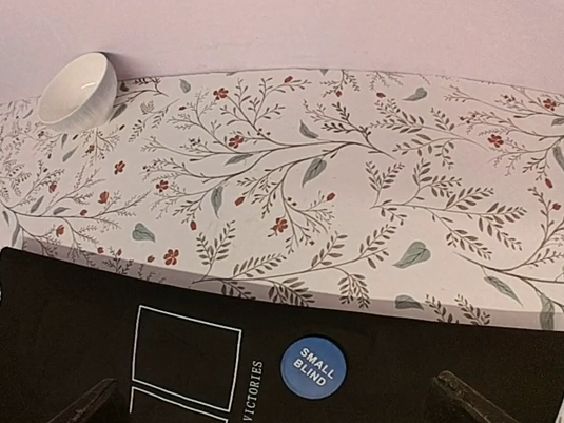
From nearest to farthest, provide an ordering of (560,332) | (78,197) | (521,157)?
(560,332) → (521,157) → (78,197)

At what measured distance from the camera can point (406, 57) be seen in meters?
0.331

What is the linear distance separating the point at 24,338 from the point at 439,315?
0.428 meters

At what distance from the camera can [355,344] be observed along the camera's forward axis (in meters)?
0.249

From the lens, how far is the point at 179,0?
1.039 ft

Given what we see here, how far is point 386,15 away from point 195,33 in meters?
0.204

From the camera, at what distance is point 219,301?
0.280 meters

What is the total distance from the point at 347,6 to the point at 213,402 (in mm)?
363

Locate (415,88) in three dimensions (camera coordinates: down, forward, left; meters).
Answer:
(-0.127, 0.338, -0.138)

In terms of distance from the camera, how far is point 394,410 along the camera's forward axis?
0.743 feet

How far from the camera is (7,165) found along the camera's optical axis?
0.465m

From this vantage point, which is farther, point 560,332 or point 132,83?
point 132,83

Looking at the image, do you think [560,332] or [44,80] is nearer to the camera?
[560,332]

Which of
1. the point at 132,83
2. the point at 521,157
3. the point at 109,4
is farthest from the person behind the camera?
the point at 132,83

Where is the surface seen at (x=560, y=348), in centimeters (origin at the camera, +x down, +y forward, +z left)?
(10.1, 20.1, -21.0)

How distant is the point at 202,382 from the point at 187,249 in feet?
0.401

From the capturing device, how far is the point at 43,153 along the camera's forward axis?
44.5 centimetres

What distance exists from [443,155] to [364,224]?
3.93 inches

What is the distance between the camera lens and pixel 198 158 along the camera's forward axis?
364mm

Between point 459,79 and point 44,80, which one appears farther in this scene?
point 44,80

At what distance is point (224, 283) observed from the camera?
304mm

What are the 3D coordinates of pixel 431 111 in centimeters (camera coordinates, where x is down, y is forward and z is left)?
(-9.8, 32.4, -14.7)

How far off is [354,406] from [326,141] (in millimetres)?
233
